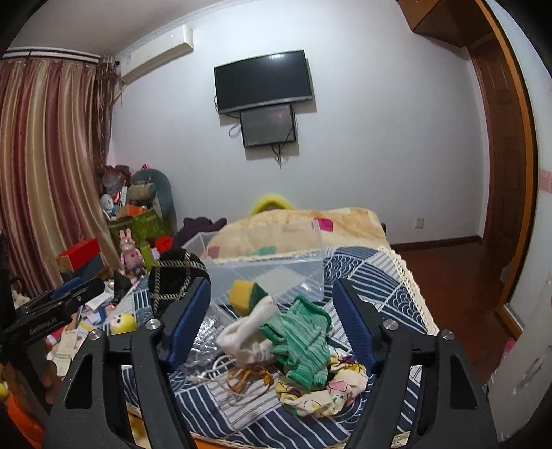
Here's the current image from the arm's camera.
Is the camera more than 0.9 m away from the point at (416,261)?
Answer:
yes
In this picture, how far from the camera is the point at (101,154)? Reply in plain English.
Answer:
The point at (101,154) sits about 1.6 m away.
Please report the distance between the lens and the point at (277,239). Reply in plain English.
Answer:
Depth: 0.4 m.
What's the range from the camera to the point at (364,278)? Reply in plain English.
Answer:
That's 0.3 m.
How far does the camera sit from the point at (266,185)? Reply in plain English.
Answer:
1.7 m, roughly.
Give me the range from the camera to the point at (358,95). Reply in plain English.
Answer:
1.3 m.
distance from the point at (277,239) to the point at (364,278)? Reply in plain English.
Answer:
Approximately 0.2 m.
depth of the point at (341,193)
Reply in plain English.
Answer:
1.6 m, roughly.
